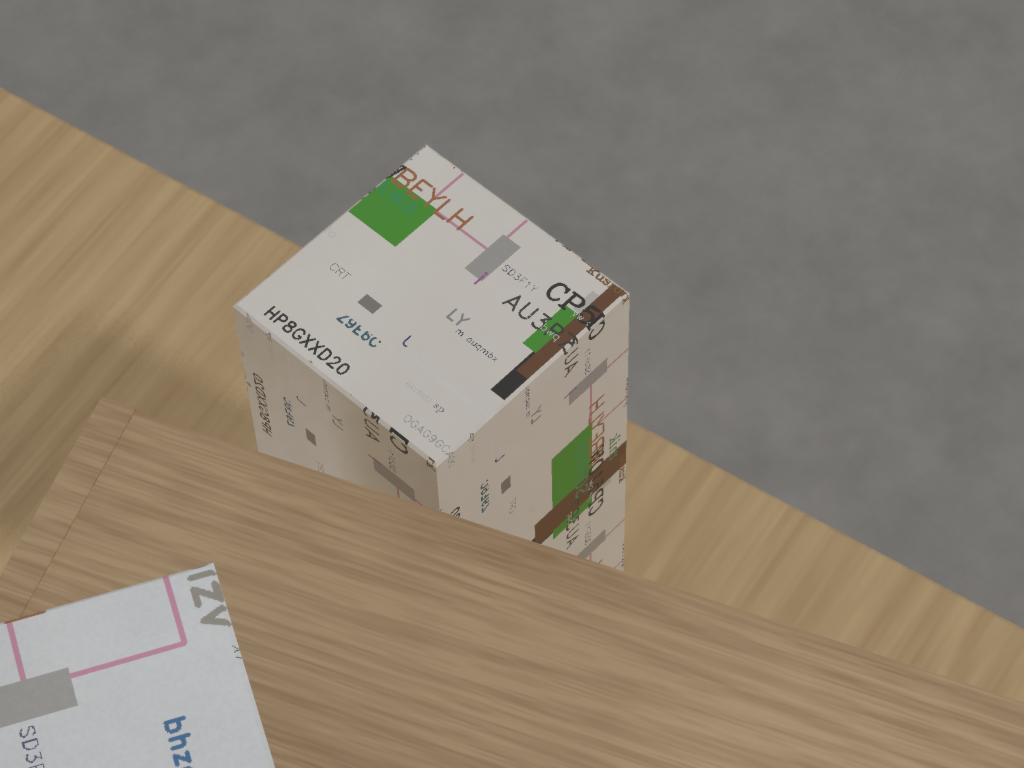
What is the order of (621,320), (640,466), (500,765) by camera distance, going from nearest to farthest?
(500,765)
(621,320)
(640,466)

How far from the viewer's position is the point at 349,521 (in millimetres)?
518

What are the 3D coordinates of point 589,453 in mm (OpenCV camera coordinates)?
(20, 18, 714)

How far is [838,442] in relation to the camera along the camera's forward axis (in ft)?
6.282

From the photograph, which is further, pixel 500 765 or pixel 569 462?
pixel 569 462

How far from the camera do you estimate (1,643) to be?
42.6cm

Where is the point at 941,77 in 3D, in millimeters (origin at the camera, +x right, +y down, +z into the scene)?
(318, -227, 2092)

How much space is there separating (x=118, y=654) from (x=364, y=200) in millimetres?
280

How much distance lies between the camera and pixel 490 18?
213.3 centimetres

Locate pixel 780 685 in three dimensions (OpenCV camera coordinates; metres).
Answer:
(0.047, 0.053, 0.497)

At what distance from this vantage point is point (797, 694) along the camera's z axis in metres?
0.496

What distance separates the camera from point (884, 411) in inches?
75.91

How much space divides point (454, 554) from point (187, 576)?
0.090 m

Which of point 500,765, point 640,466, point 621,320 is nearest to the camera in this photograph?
point 500,765

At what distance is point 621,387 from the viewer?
2.313ft

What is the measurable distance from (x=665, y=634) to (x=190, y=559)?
0.287 ft

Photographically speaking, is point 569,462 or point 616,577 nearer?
point 616,577

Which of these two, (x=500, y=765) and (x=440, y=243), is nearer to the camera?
(x=500, y=765)

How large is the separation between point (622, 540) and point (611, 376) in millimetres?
86

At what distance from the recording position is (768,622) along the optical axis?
19.85 inches

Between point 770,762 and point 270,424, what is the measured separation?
0.822 feet

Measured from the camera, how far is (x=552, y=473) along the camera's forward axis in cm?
70.3
